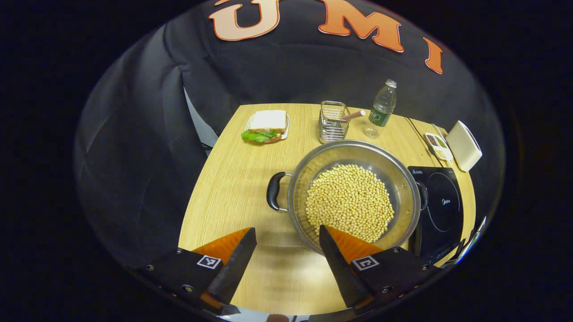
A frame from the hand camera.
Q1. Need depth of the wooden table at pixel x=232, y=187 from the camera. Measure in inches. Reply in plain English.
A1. The z-distance from the camera to the wooden table at pixel x=232, y=187 is 12.5 inches.

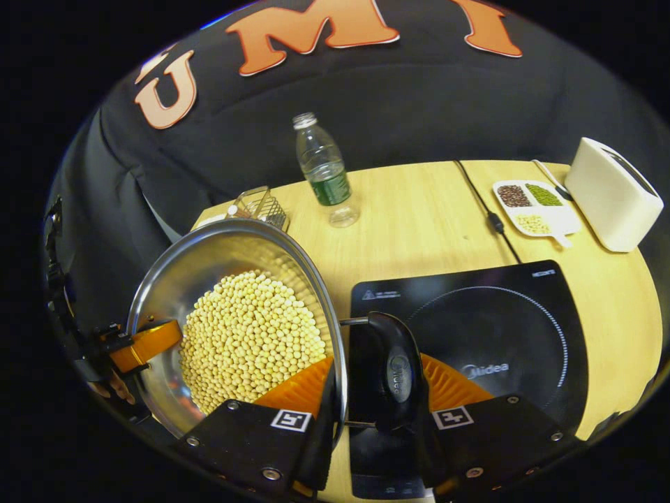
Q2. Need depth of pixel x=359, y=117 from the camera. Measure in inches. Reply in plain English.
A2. The z-distance from the camera to pixel x=359, y=117 is 20.1 inches.

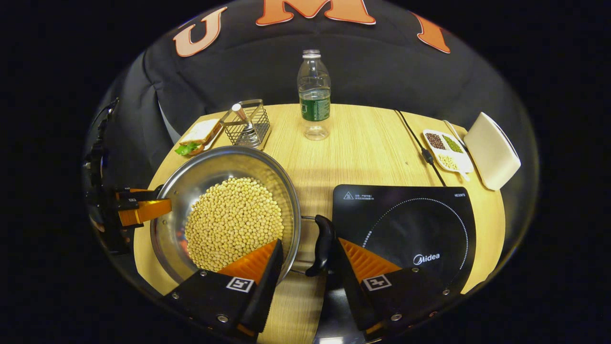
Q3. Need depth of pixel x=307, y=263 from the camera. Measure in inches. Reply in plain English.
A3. The z-distance from the camera to pixel x=307, y=263 is 7.3 inches.

